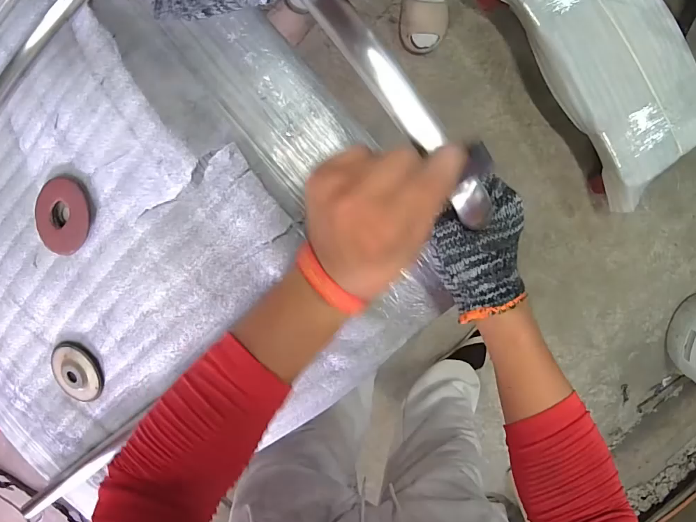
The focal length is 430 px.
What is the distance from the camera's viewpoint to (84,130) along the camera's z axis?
0.35 meters

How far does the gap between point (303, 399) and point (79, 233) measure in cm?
29.4

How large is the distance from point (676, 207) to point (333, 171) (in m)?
1.35

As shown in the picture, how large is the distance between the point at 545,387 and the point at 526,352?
0.03 meters

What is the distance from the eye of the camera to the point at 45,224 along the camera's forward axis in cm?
38.2

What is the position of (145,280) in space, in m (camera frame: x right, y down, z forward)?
(-0.200, 0.017, 0.391)

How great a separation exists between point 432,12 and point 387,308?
0.91 meters

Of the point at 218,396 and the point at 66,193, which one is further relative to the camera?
the point at 66,193

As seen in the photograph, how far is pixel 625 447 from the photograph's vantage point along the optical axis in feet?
4.12

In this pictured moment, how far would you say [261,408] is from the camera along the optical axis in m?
0.29

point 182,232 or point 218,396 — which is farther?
point 182,232

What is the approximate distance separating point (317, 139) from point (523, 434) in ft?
0.99

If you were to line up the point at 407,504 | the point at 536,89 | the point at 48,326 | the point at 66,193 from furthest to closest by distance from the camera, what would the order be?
the point at 536,89 > the point at 407,504 > the point at 48,326 > the point at 66,193

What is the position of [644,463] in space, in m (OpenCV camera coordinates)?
(1.057, 0.723, 1.143)

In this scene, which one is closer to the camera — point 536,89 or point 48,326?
point 48,326

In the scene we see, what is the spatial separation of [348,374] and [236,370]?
6.36 inches

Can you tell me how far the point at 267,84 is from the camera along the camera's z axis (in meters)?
0.35

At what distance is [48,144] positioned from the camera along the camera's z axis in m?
0.36

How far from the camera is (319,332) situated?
0.975 feet

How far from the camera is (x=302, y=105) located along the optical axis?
35.6cm

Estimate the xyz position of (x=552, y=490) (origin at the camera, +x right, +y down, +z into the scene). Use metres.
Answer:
(0.164, 0.186, 0.283)

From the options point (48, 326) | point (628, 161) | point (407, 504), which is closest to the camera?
point (48, 326)

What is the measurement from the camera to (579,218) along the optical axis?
1.11 metres
